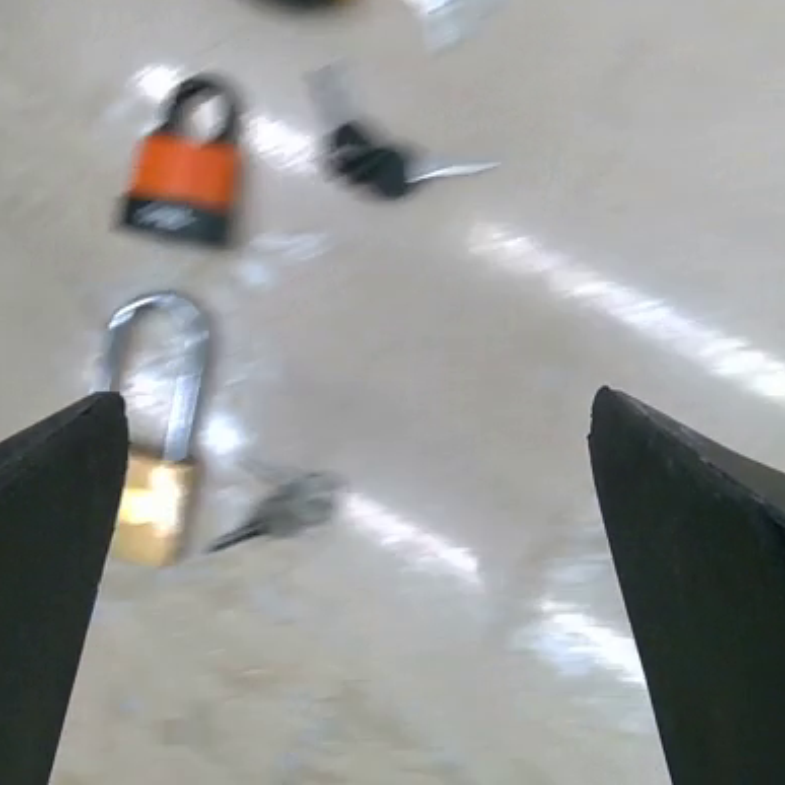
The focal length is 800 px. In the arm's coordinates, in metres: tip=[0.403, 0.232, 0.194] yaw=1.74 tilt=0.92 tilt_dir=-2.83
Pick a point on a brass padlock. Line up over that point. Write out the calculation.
Brass padlock: at (159, 485)
Spot straight below the gripper: (441, 367)
Offset right in the image ≈ -0.123 m
Offset up in the image ≈ -0.052 m
Image right, in the arm's axes = (cos(yaw), sin(yaw)) = (cos(1.74), sin(1.74)) = (-0.168, 0.986)
Image up, in the arm's axes = (-sin(yaw), cos(yaw)) = (-0.986, -0.168)
Move = offset right × image right + offset up × image up = -0.123 × (-0.168, 0.986) + (-0.052) × (-0.986, -0.168) = (0.072, -0.113) m
Target = tip + move = (0.403, 0.232) + (0.072, -0.113) = (0.475, 0.119) m
Distance to move = √(0.072² + (-0.113)²) = 0.134 m
Lined up before moving (within 0.02 m)? 0.134 ≥ 0.02, so no
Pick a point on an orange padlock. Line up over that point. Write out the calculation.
Orange padlock: at (181, 195)
Spot straight below the gripper: (441, 367)
Offset right in the image ≈ -0.104 m
Offset up in the image ≈ 0.070 m
Image right, in the arm's axes = (cos(yaw), sin(yaw)) = (cos(1.74), sin(1.74)) = (-0.168, 0.986)
Image up, in the arm's axes = (-sin(yaw), cos(yaw)) = (-0.986, -0.168)
Move = offset right × image right + offset up × image up = -0.104 × (-0.168, 0.986) + 0.070 × (-0.986, -0.168) = (-0.052, -0.114) m
Target = tip + move = (0.403, 0.232) + (-0.052, -0.114) = (0.351, 0.118) m
Distance to move = √((-0.052)² + (-0.114)²) = 0.125 m
Lined up before moving (within 0.02 m)? 0.125 ≥ 0.02, so no
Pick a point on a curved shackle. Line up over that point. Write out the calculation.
Curved shackle: at (191, 319)
Spot straight below the gripper: (441, 367)
Offset right in the image ≈ -0.109 m
Offset up in the image ≈ 0.021 m
Image right, in the arm's axes = (cos(yaw), sin(yaw)) = (cos(1.74), sin(1.74)) = (-0.168, 0.986)
Image up, in the arm's axes = (-sin(yaw), cos(yaw)) = (-0.986, -0.168)
Move = offset right × image right + offset up × image up = -0.109 × (-0.168, 0.986) + 0.021 × (-0.986, -0.168) = (-0.002, -0.111) m
Target = tip + move = (0.403, 0.232) + (-0.002, -0.111) = (0.401, 0.121) m
Distance to move = √((-0.002)² + (-0.111)²) = 0.111 m
Lined up before moving (within 0.02 m)? 0.111 ≥ 0.02, so no
